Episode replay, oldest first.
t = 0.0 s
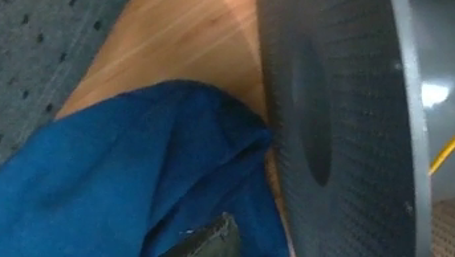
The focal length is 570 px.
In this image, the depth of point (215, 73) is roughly 31.2 centimeters.
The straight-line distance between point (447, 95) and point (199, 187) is 11.4 centimeters.
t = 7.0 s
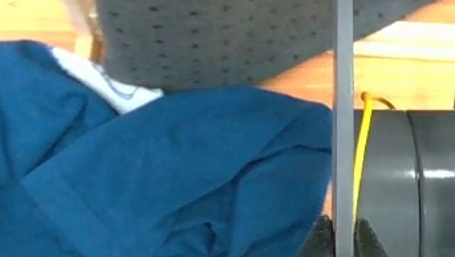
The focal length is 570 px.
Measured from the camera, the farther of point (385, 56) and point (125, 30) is point (385, 56).
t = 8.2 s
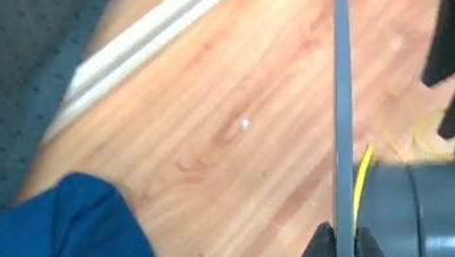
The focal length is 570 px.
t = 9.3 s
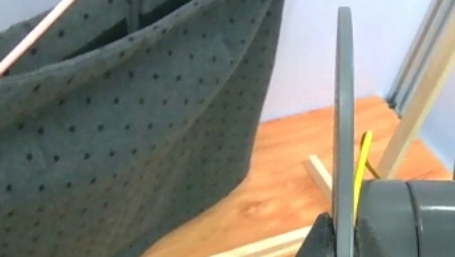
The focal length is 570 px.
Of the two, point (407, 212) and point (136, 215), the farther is point (136, 215).
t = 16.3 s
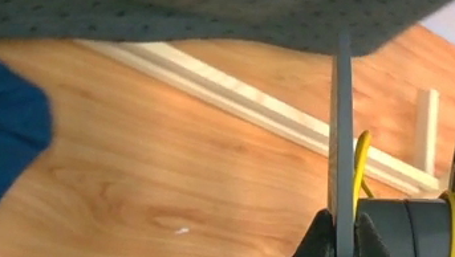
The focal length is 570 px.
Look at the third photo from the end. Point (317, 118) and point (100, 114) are 20.8 centimeters apart.
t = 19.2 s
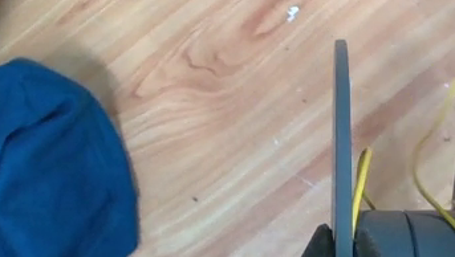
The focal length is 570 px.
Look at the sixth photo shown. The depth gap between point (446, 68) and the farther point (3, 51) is 7.1 centimeters.
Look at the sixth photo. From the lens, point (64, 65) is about 39.7 centimeters away.
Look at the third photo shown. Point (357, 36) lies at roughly 58.5 centimeters from the camera.
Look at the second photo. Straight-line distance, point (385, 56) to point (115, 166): 25.1 centimeters.
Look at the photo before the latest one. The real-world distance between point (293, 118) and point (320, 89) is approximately 9.9 centimeters.
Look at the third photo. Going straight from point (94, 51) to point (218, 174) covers 18.6 centimeters.
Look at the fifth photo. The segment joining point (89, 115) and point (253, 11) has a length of 15.6 centimeters.
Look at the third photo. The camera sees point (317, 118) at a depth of 54.9 centimeters.
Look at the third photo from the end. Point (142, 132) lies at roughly 45.1 centimeters from the camera.
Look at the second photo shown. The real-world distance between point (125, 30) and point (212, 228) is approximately 15.6 centimeters.
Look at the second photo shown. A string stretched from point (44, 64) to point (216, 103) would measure 13.4 centimeters.
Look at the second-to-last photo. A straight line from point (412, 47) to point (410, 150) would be 14.6 centimeters long.
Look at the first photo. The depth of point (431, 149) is 17.3 centimeters.
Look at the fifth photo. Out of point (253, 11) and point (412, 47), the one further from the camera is point (412, 47).
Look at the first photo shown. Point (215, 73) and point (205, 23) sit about 2.8 centimeters from each other.
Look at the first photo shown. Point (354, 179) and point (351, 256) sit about 2.7 centimeters from each other.
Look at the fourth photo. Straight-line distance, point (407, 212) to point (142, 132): 30.5 centimeters.
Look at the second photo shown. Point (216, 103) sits 43.3 centimeters from the camera.
